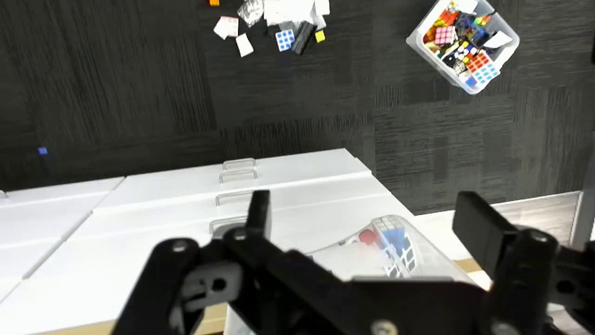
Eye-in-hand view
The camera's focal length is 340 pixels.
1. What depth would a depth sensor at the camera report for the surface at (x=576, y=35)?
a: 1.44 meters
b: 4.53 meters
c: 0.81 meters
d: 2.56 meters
a: 1.44 meters
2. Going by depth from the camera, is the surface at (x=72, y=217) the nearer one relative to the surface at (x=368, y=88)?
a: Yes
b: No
a: Yes
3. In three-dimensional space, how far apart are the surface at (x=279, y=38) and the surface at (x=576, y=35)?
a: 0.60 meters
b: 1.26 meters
b: 1.26 meters
